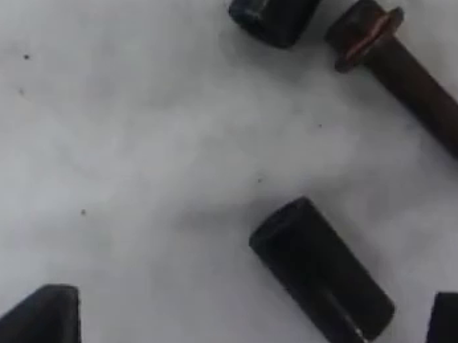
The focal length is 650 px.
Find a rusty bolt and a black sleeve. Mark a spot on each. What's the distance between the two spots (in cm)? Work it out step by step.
Rusty bolt: pixel (440, 117), depth ~ 16.2 cm
Black sleeve: pixel (320, 276), depth ~ 15.0 cm
Gap across the image ~ 4.8 cm
Depth gap = 16.2 - 15.0 = 1.2 cm
Straight-line distance = sqrt(gap across the image**2 + depth gap**2) = sqrt(4.8**2 + 1.2**2) = 4.9 cm
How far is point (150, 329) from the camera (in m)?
0.159
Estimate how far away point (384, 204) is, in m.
0.167
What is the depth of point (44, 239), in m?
0.155
